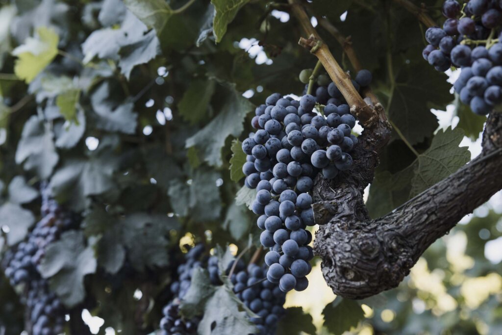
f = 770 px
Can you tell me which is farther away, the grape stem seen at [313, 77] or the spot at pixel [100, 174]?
spot at pixel [100, 174]
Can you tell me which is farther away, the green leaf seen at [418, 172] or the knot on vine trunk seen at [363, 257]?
green leaf
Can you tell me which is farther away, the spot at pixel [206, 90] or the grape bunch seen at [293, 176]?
spot at pixel [206, 90]
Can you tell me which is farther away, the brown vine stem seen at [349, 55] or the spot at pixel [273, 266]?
brown vine stem seen at [349, 55]
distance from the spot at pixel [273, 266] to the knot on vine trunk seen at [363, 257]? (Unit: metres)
0.084
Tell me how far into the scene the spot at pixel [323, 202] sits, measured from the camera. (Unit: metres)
0.626
